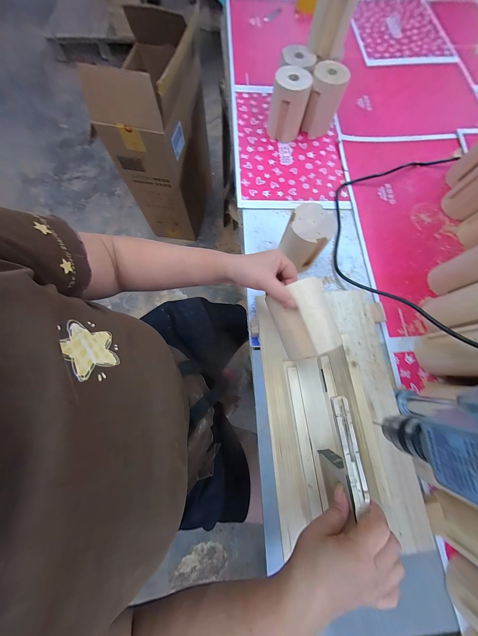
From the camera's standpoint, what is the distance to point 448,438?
0.438 feet

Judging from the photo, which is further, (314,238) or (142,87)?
(142,87)

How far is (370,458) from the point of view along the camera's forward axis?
12.11 inches

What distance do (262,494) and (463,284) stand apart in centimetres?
49.6

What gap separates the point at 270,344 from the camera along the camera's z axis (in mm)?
352

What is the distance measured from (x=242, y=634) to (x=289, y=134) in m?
0.836

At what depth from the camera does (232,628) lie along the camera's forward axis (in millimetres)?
180

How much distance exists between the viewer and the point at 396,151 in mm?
552

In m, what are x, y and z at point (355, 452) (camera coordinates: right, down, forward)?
(0.131, 0.152, 0.227)

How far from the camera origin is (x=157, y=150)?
2.411 feet

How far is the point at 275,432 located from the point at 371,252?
0.427 metres

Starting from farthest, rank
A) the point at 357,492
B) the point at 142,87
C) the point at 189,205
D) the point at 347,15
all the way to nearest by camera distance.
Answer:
the point at 189,205
the point at 142,87
the point at 347,15
the point at 357,492

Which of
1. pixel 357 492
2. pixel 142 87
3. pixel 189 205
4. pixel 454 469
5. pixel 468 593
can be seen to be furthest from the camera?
pixel 189 205

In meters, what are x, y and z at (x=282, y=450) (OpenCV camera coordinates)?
(0.067, 0.206, 0.314)

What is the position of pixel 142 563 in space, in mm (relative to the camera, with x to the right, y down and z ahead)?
(-73, 186, 153)

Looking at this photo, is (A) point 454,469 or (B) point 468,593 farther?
(B) point 468,593

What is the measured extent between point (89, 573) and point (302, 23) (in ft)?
4.773

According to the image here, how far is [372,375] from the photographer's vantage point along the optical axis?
337 millimetres

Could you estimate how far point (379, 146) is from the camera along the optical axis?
1.799ft

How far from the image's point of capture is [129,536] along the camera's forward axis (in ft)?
0.474

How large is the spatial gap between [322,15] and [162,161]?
1.924 feet

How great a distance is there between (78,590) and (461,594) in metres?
0.477

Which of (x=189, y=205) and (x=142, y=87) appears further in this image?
(x=189, y=205)
